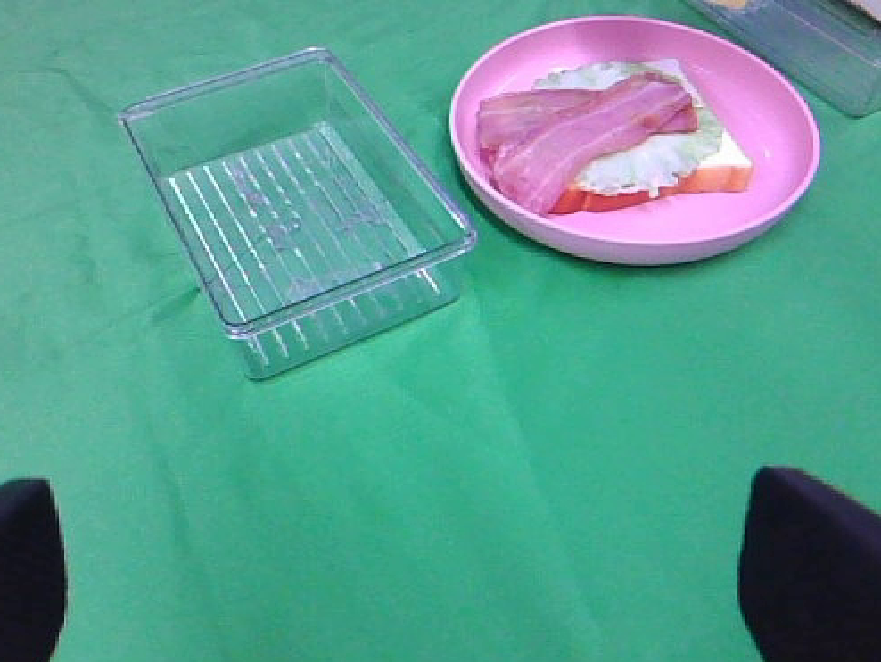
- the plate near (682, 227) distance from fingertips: 41.3 cm
